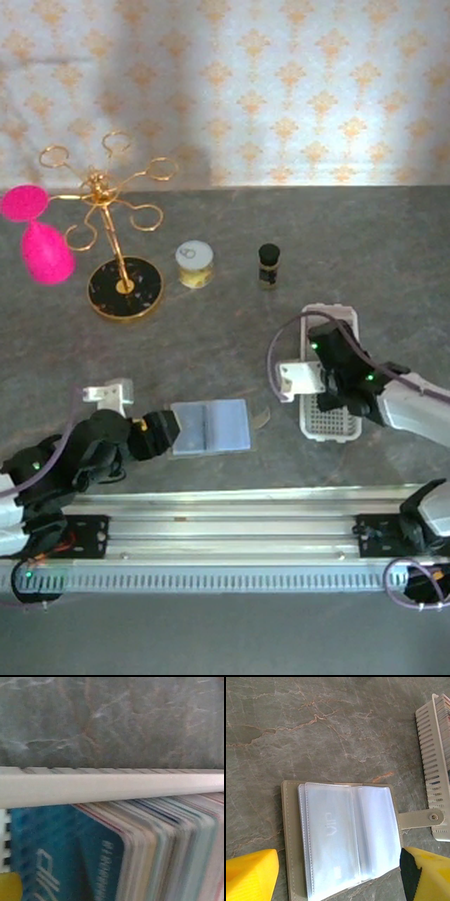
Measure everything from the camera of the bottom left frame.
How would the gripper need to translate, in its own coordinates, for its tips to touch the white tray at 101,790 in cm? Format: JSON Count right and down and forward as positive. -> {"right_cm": -1, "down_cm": -4, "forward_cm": 0}
